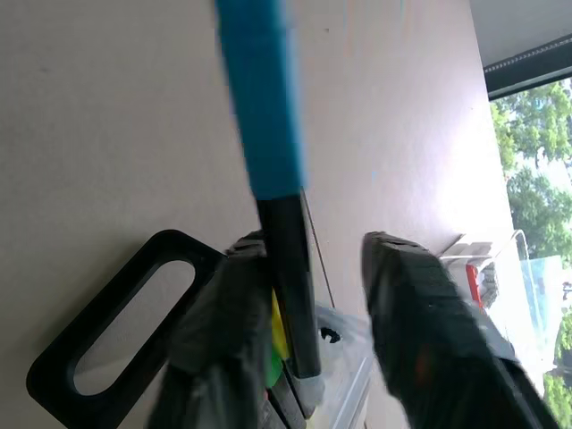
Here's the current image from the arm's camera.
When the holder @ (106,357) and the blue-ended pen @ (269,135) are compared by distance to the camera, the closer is the blue-ended pen.
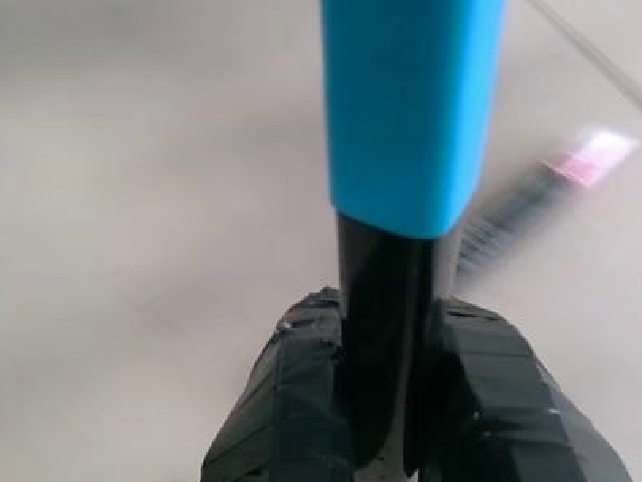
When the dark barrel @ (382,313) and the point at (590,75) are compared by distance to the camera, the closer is the dark barrel @ (382,313).
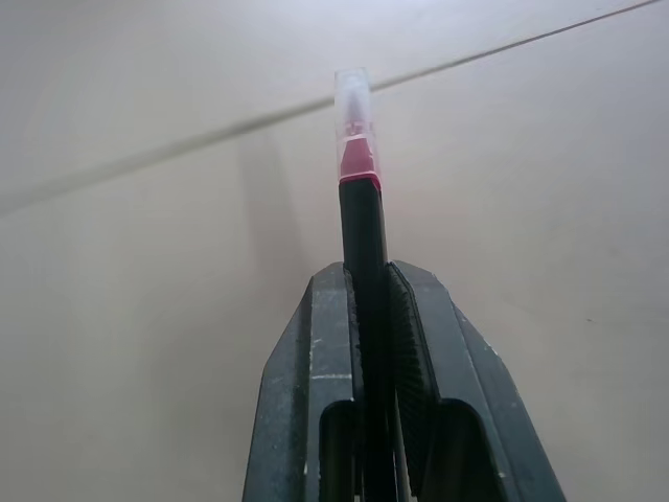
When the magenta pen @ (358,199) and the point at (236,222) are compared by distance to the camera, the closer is the magenta pen @ (358,199).
